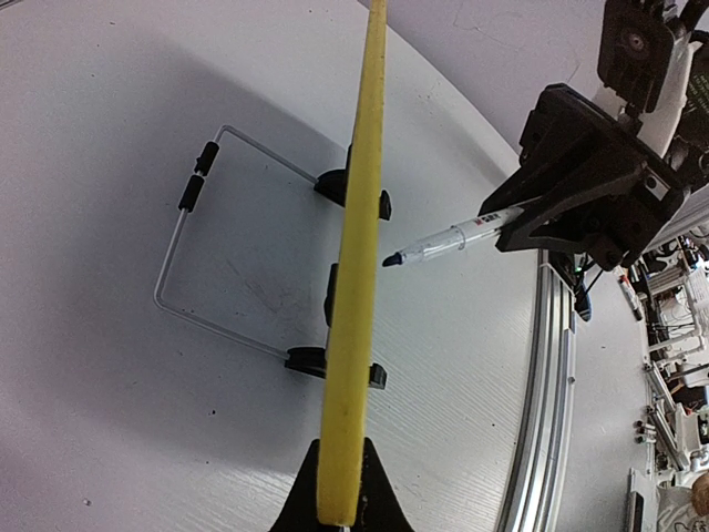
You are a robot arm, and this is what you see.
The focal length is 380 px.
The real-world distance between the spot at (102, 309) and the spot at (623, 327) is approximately 36 in.
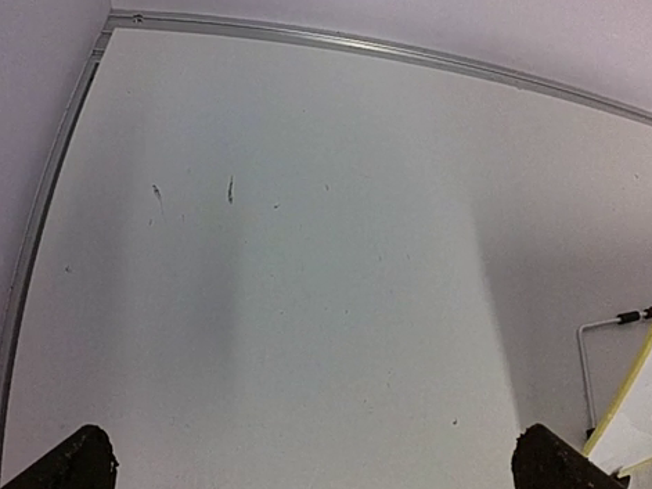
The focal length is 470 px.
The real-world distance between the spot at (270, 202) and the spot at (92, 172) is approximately 6 in.
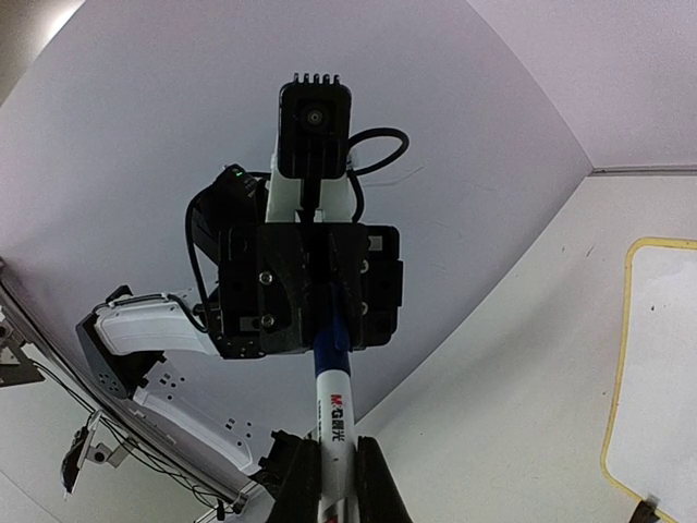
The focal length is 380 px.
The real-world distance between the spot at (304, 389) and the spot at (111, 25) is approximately 31 in.
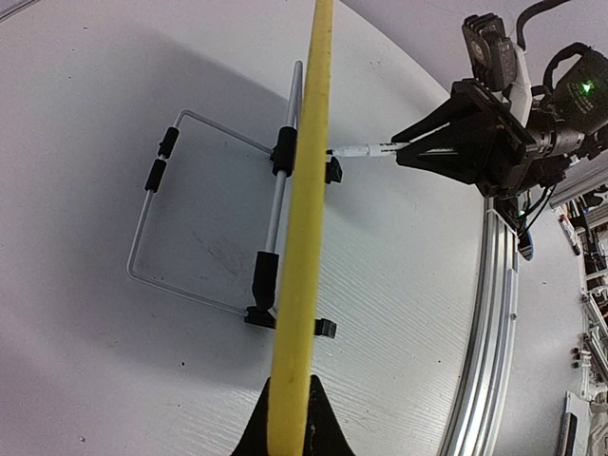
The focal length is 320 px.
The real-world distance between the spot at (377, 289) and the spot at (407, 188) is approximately 6 in.
